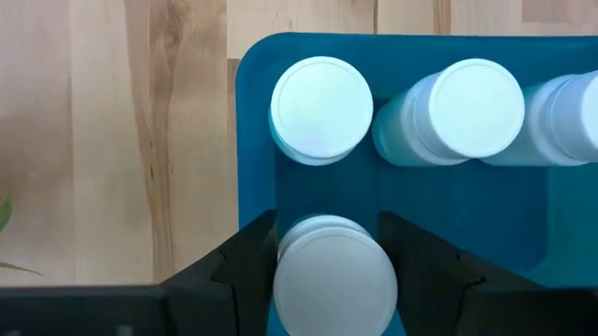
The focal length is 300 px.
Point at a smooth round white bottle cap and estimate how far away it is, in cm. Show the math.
Pixel: (334, 278)
Edge pixels: (275, 276), (394, 275)
Size in the image = √((394 − 275)² + (276 − 275)²) = 119 px
Actual size ≈ 3.3 cm
Distance = focal length × actual size / size in the image = 300 × 3.3 / 119 = 8.3 cm
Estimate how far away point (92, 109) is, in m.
0.174
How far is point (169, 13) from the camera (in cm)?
17.5
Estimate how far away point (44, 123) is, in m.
0.174
